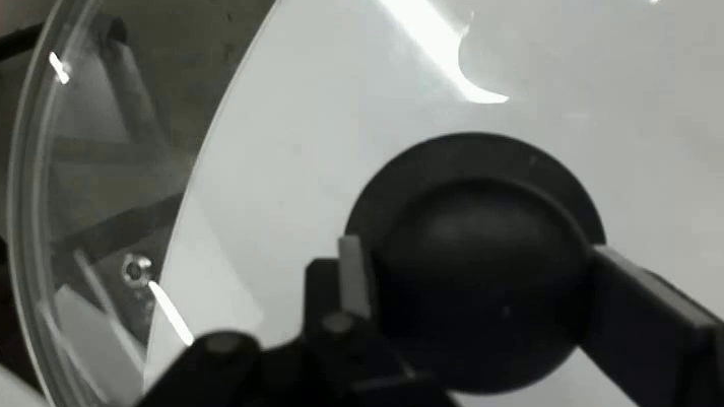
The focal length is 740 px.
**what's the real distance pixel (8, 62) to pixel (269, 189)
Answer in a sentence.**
A straight line from pixel (8, 62) to pixel (269, 189) would be 38.8 inches long.

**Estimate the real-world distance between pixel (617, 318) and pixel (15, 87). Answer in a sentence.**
The actual distance between pixel (617, 318) and pixel (15, 87) is close to 48.1 inches.

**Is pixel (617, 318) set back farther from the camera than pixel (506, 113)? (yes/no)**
no

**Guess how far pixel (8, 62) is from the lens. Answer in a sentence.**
The estimated depth of pixel (8, 62) from the camera is 46.4 inches.

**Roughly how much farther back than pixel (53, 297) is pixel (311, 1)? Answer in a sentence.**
Behind pixel (53, 297), at a greater camera distance, sits pixel (311, 1), by 5.1 inches.

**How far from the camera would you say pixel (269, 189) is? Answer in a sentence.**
Relative to the camera, pixel (269, 189) sits at a depth of 14.6 inches.

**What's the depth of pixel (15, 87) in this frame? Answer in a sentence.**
The scene depth at pixel (15, 87) is 46.7 inches.

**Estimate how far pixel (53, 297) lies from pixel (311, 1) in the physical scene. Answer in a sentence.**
Taking depth into account, pixel (311, 1) and pixel (53, 297) are 7.7 inches apart.

